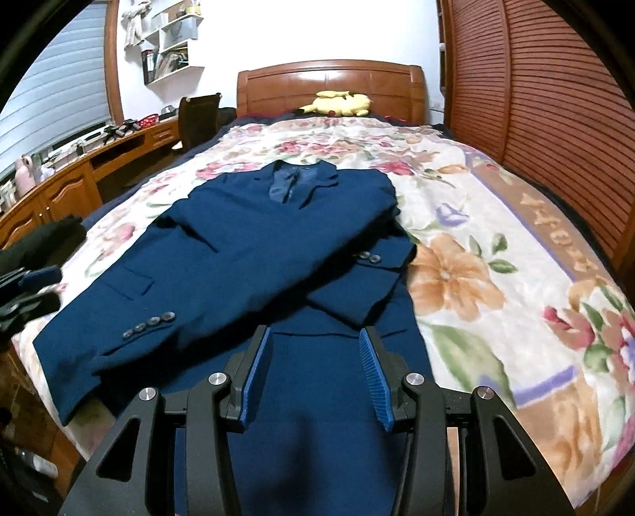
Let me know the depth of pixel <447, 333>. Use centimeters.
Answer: ~20.1 cm.
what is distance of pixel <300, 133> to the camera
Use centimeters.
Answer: ~110.2 cm.
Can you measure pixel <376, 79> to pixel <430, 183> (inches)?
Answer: ~54.8 in.
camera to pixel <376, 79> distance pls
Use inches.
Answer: ~51.0 in.
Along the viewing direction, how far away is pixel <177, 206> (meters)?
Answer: ~0.402 m.
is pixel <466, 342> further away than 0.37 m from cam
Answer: No.
